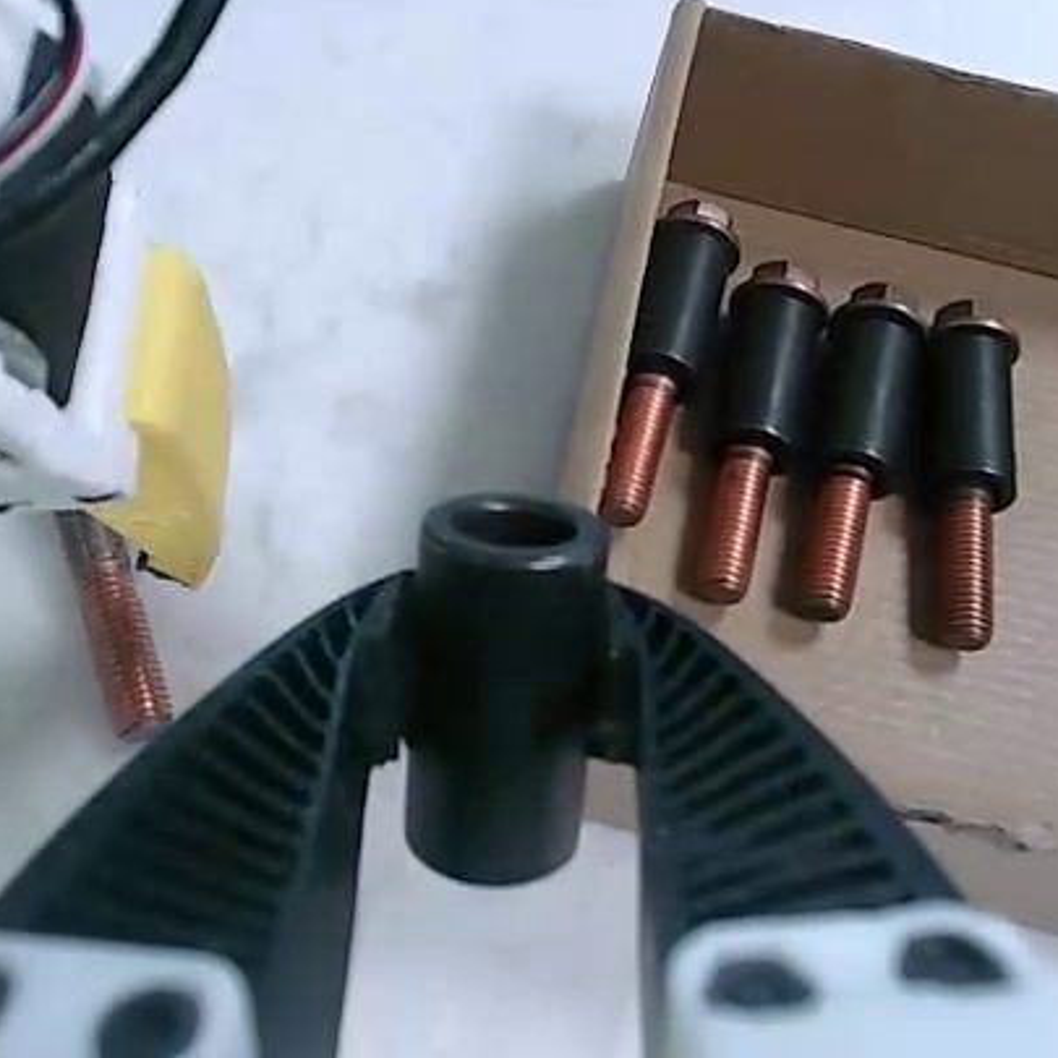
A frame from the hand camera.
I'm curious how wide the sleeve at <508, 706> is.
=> Roughly 21 millimeters
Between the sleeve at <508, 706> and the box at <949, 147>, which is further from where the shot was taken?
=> The box
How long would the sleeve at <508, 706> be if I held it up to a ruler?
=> Roughly 42 millimeters
